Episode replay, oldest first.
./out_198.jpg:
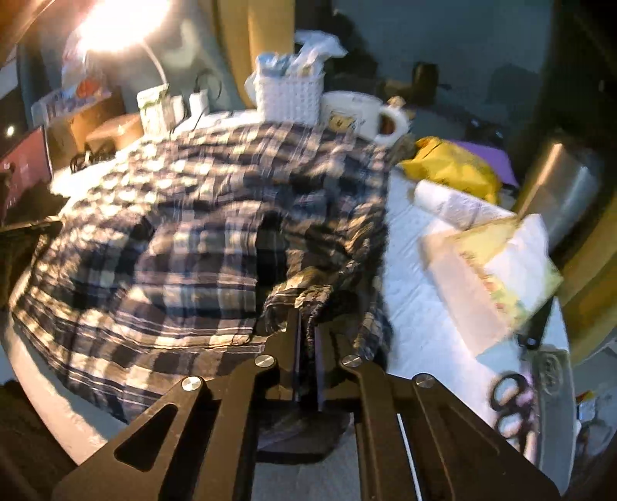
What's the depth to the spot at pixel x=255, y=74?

304 millimeters

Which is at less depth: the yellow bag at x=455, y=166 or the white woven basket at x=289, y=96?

The yellow bag

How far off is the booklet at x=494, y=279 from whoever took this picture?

128 millimeters

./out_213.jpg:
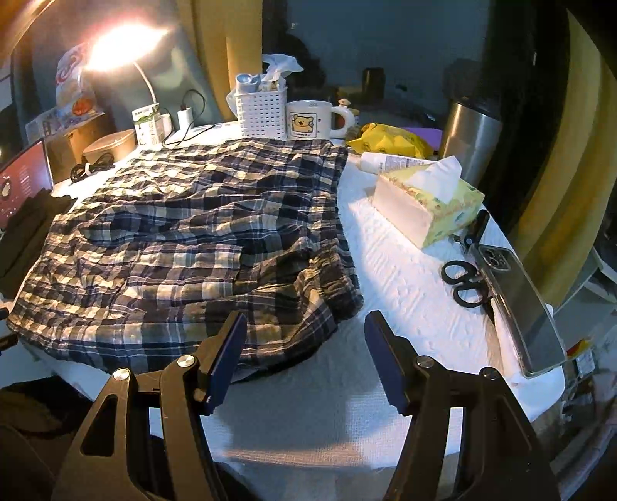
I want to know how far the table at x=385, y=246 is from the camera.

246 millimeters

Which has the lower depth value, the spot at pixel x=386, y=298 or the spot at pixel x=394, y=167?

The spot at pixel x=386, y=298

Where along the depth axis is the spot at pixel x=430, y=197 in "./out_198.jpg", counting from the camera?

244 millimeters

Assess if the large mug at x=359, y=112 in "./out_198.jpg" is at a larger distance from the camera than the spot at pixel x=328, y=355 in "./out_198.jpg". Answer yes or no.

Yes

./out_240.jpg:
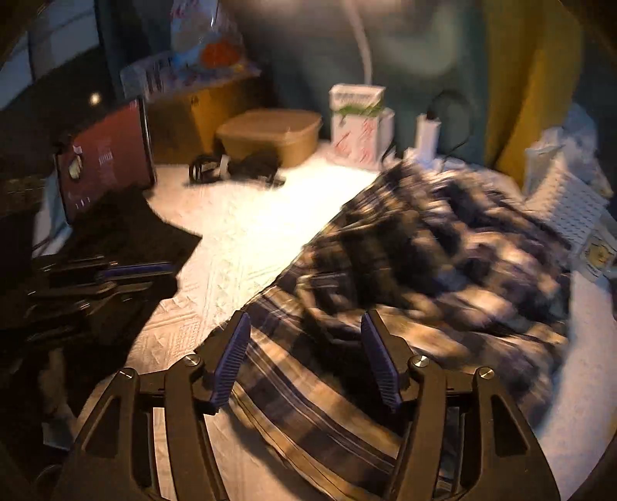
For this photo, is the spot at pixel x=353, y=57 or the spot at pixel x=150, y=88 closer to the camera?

The spot at pixel x=353, y=57

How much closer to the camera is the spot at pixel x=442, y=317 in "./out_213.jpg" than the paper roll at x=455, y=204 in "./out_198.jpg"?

44 millimeters

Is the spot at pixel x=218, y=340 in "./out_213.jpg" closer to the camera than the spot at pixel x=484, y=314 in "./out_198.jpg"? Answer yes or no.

Yes

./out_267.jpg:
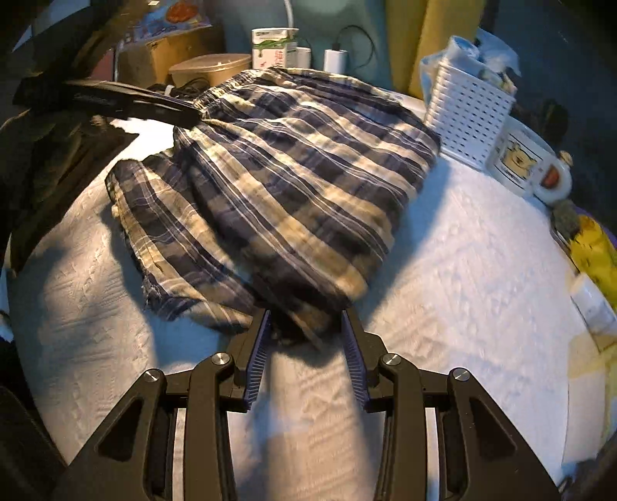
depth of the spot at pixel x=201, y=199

154 millimeters

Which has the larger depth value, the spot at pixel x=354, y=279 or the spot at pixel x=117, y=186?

The spot at pixel x=117, y=186

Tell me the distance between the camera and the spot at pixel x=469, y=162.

236 millimeters

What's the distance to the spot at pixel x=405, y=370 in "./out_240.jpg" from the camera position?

69 millimeters

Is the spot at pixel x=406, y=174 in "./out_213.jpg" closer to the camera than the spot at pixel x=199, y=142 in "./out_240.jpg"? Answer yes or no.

Yes

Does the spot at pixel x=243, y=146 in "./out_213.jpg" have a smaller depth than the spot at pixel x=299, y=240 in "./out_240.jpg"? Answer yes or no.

No

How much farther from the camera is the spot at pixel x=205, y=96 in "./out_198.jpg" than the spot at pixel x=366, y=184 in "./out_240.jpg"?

102 millimeters

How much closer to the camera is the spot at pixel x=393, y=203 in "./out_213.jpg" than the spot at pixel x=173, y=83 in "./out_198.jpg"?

114 millimeters

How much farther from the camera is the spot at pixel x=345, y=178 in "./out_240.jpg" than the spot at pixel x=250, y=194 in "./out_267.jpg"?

159 millimeters

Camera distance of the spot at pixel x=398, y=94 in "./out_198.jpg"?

522 millimeters

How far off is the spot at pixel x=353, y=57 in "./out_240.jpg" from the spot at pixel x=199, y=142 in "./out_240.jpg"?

275 millimeters

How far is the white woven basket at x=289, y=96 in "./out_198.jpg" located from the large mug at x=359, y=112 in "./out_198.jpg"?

110 millimeters

